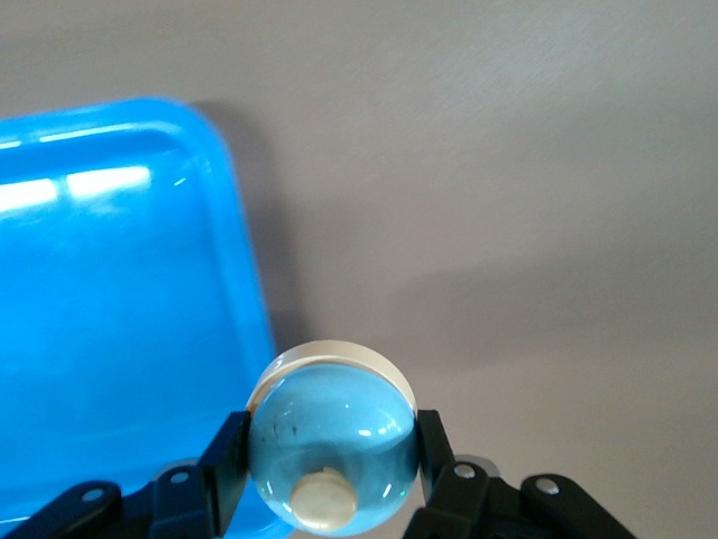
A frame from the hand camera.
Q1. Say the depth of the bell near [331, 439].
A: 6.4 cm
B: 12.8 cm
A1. B: 12.8 cm

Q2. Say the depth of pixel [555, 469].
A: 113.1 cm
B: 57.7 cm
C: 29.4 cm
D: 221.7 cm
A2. C: 29.4 cm

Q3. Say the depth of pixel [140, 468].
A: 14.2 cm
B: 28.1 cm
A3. B: 28.1 cm

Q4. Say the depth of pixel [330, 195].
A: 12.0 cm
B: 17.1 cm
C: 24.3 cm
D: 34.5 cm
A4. C: 24.3 cm

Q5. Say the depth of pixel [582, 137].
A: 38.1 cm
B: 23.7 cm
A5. B: 23.7 cm

